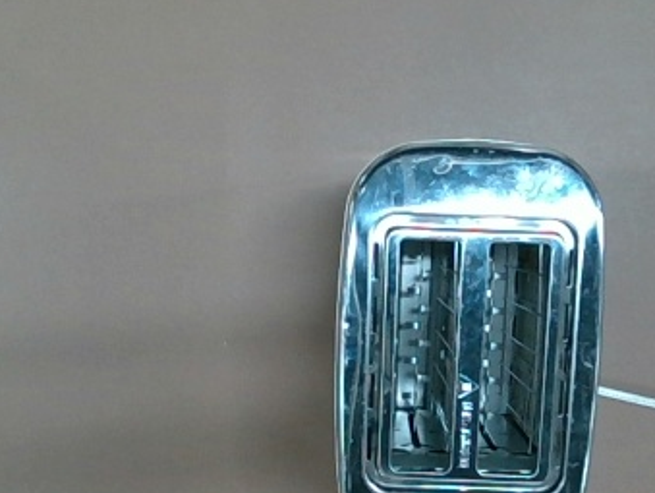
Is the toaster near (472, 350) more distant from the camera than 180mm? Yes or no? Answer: Yes
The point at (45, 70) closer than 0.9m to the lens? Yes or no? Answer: Yes
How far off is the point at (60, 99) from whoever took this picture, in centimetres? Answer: 62.9cm
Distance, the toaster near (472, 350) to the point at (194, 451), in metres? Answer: 0.293m
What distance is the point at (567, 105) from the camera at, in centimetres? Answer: 60.4cm
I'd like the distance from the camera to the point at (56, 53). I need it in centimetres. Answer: 62.9cm
